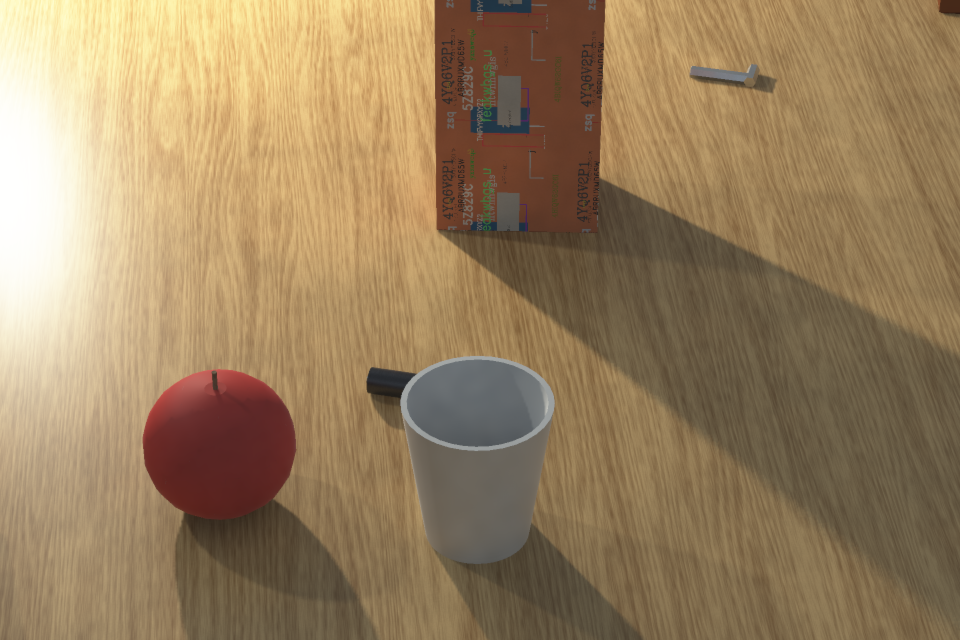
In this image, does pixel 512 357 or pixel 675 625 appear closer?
pixel 675 625

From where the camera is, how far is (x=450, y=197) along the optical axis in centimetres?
148.2

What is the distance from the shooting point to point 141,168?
61.02 inches

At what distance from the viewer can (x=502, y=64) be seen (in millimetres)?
1429

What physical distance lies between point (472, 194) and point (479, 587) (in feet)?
1.017

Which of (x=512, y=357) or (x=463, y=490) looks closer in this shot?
(x=463, y=490)

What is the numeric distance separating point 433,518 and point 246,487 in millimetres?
93

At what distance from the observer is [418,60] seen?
5.429 ft

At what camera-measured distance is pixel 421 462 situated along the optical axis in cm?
122.8

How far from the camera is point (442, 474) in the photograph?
1222mm

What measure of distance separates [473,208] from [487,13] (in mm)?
129

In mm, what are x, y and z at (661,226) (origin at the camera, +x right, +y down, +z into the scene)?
(106, -55, 1501)

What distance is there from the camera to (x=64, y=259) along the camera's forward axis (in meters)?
1.472

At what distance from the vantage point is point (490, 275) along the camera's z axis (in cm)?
146.0

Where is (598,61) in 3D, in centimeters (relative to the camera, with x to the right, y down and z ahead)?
(6.6, -14.4, 142.6)

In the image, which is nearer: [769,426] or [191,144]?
[769,426]

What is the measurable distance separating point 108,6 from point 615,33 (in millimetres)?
339

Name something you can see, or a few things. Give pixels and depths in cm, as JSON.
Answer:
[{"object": "hex key", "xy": [726, 75], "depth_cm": 163.0}]
